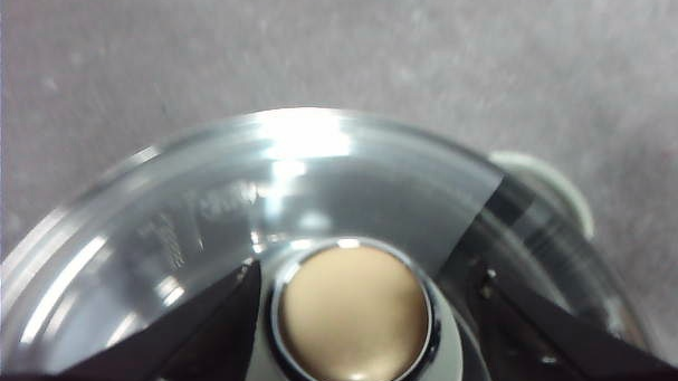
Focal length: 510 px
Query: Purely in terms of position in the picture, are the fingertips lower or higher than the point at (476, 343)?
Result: higher
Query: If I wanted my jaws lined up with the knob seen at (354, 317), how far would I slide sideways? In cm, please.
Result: left: 0.3
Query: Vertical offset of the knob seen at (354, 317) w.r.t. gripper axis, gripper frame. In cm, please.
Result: down: 0.8
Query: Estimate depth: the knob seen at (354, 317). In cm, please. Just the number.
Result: 12.8
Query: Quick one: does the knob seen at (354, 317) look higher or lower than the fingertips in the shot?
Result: lower
